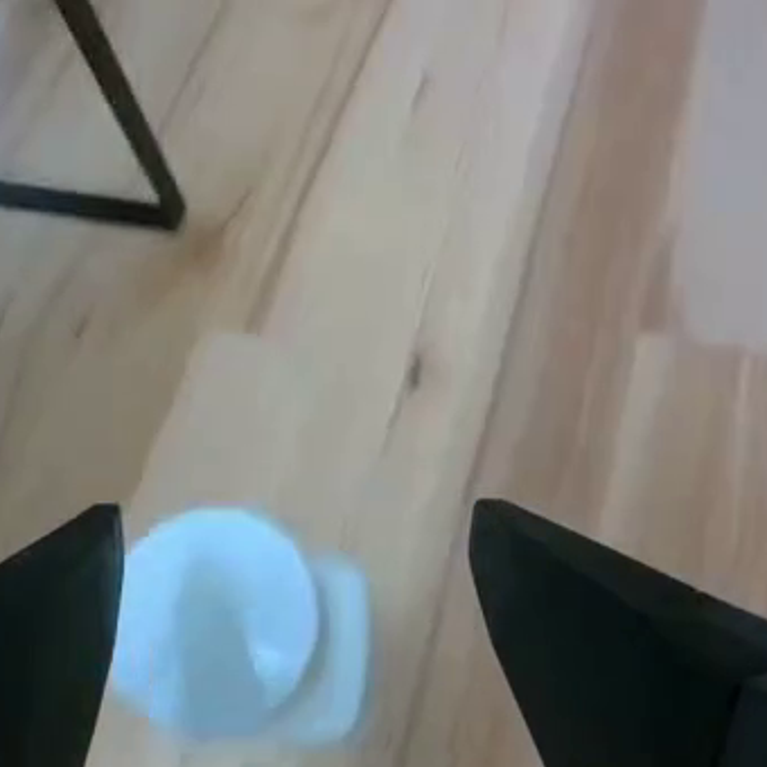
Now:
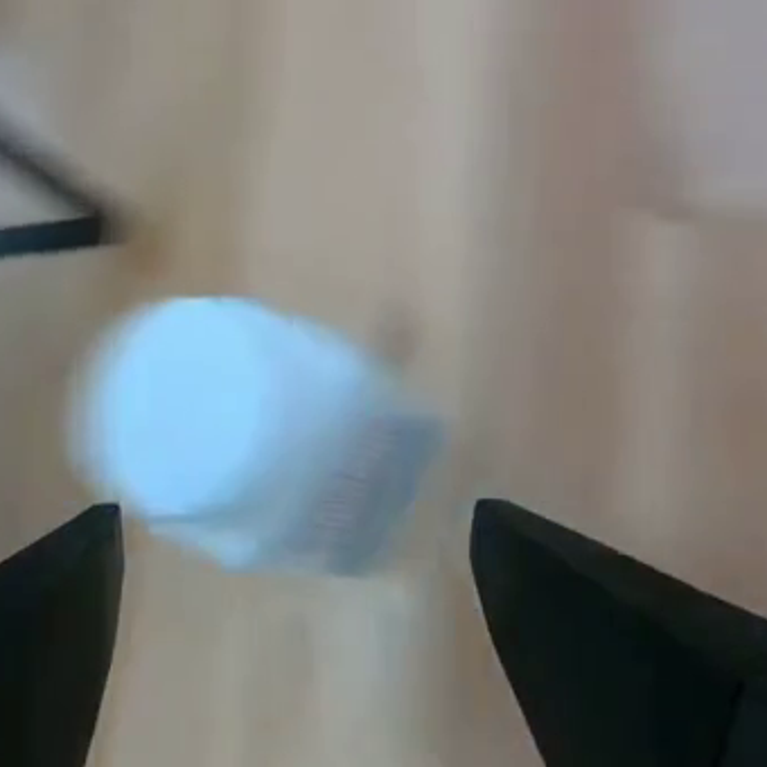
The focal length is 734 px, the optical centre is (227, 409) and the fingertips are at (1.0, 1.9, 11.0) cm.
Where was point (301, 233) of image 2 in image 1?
[348, 271]
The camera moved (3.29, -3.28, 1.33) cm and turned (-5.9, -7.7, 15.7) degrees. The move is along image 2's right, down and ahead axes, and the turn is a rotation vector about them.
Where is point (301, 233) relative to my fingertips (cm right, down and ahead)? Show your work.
Same point in image 1: (348, 271)
Lens distortion: small
Without the rotation = (348, 271) rotated by (5.9, 7.7, -15.7) degrees = (400, 143)
Disparity in x = 400 - 301 = 99 px
Pixels from centre = 400 - 227 = 173 px
Depth = (focal length * move right - pixels from centre * move ahead) / disparity = (734 * 3.29 - 173 * 1.33) / 99 = (2414.86 - 230.09) / 99 = 2184.77 / 99 = 22.1 cm
Right of the camera = (x - centre x) * depth / focal length = (301 - 227) * 22.1 / 734 = 2.2 cm
Down from the camera = (y - centre y) * depth / focal length = (233 - 409) * 22.1 / 734 = -5.3 cm
From the fingertips = (right, down, depth) - fingertips = (2.2, -5.3, 22.1) - (1.0, 1.9, 11.0) = (1.2, -7.2, 11.1) cm
Between the fingers? no
